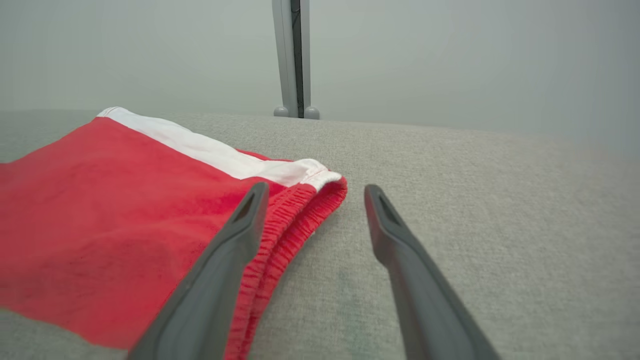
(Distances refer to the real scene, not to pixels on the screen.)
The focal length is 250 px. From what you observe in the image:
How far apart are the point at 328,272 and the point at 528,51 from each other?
60.4 centimetres

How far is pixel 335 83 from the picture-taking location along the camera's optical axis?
55.7 cm

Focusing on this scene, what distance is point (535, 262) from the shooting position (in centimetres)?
14.8

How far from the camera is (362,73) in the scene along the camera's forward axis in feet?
1.755

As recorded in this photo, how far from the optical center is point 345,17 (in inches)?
18.58

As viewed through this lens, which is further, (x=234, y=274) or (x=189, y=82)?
(x=189, y=82)

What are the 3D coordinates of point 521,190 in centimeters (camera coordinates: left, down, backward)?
(-17.1, 1.2, -20.1)

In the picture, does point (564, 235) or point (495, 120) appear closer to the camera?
point (564, 235)

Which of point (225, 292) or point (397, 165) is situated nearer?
point (225, 292)

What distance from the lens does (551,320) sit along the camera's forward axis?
4.81 inches

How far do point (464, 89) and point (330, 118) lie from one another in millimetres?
304

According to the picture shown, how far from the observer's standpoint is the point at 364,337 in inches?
4.66

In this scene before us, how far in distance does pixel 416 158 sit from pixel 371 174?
57mm

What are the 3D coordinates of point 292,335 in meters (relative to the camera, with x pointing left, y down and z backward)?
(0.013, 0.078, -0.119)

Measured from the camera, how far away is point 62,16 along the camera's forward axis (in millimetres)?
517

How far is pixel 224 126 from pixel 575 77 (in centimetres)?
69.3

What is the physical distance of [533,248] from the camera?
15.6cm
